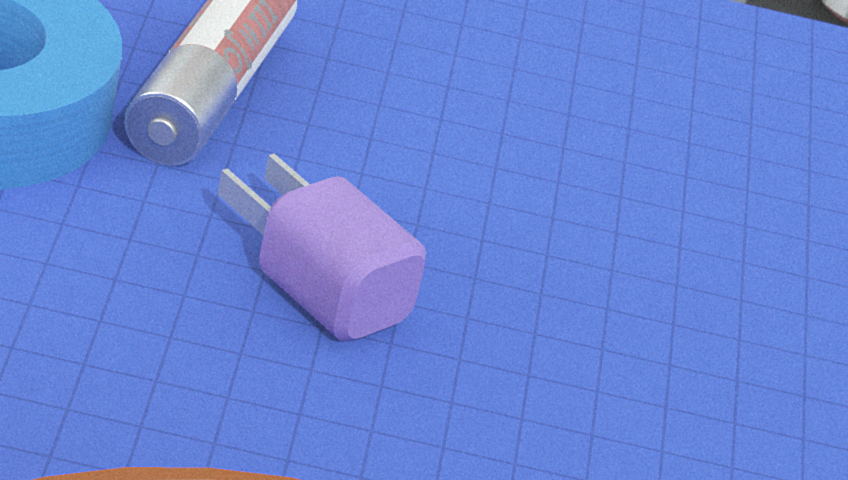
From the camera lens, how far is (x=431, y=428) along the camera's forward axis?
56.5 cm

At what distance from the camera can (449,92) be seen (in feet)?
2.18

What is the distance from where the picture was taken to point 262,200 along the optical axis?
59.2 cm

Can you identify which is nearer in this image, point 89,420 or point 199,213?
point 89,420

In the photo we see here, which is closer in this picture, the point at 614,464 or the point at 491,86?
the point at 614,464

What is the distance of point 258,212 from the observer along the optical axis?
0.59 meters

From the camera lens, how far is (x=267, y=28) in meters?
0.65

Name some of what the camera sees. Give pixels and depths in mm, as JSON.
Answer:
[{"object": "battery", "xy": [203, 77], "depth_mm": 619}]

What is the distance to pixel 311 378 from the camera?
0.57m

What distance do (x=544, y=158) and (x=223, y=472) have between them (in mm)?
181

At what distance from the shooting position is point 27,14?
0.62 m

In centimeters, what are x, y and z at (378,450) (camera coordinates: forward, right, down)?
(55.6, -0.9, 4.1)

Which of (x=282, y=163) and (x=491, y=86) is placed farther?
(x=491, y=86)

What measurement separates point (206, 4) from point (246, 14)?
0.037ft

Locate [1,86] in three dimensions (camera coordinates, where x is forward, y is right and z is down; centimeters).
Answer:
(59.8, -8.9, -3.2)

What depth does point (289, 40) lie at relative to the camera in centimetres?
67.1

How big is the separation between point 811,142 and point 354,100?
0.366 feet

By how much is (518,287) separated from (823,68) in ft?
0.45
